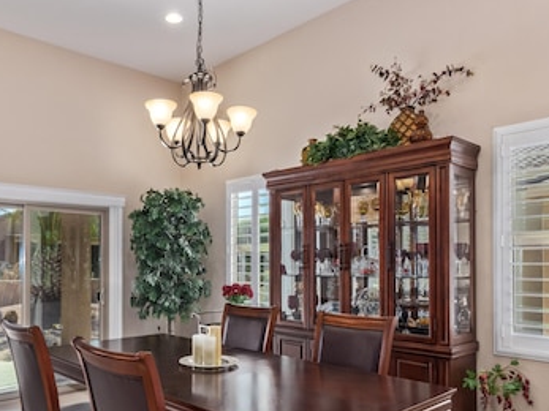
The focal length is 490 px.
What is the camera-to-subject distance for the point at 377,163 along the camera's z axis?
3.75 meters

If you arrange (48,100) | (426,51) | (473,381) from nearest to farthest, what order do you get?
1. (473,381)
2. (426,51)
3. (48,100)

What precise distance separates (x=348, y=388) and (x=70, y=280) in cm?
373

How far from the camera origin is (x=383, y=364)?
2.71 m

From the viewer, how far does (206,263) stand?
5.60 metres

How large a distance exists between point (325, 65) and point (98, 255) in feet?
9.90

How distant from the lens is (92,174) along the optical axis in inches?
203

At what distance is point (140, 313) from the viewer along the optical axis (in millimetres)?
5135

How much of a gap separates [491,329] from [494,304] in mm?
175

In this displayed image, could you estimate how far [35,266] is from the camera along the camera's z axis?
4.67 meters

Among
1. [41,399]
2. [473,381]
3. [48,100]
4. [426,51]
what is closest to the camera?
[41,399]

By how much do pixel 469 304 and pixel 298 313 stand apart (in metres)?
1.33

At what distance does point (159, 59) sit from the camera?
17.8 feet

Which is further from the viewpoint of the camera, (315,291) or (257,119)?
(257,119)

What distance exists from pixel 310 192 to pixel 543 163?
159 cm

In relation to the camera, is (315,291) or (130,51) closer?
(315,291)

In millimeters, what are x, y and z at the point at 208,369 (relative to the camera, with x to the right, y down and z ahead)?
(-345, 850, 2461)

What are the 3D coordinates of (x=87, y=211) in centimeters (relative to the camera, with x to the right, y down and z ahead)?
(-205, 6, 519)

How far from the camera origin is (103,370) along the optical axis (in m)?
1.75

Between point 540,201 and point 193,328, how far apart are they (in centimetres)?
362

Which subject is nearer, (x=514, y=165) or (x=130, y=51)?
(x=514, y=165)

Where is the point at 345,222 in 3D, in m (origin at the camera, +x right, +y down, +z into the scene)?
(0.53, 0.14, 3.94)

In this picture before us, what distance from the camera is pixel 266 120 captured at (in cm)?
522
